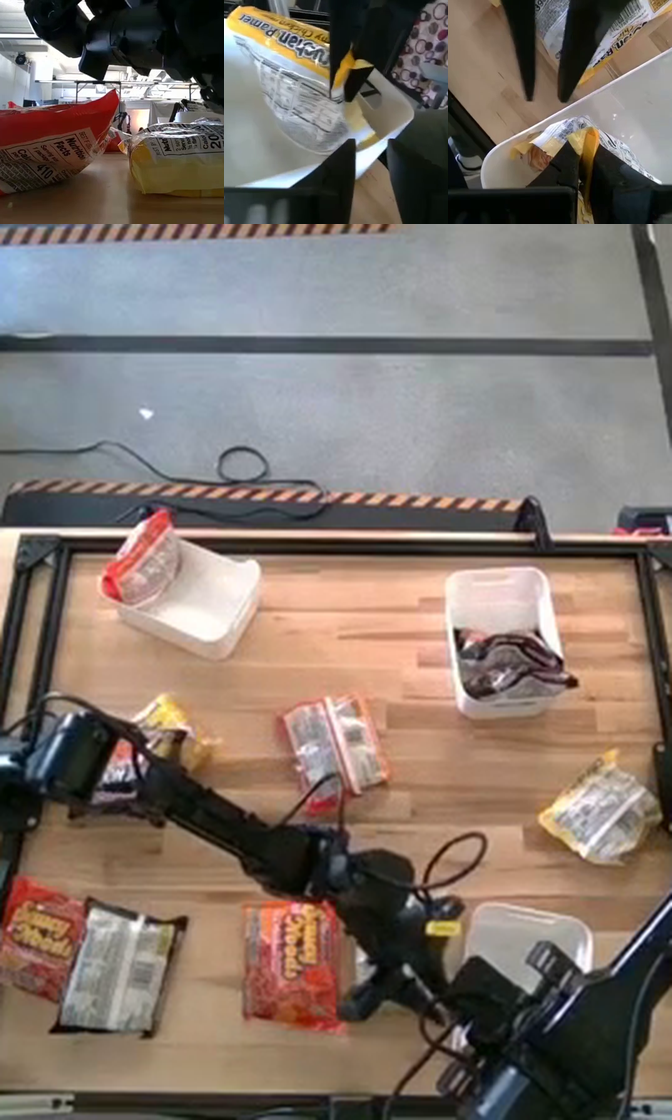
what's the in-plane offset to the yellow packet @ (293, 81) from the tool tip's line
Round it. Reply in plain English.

Move the gripper 0.06 metres left and 0.03 metres up.

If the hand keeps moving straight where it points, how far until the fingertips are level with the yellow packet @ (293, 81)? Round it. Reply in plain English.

Something like 0.05 metres.

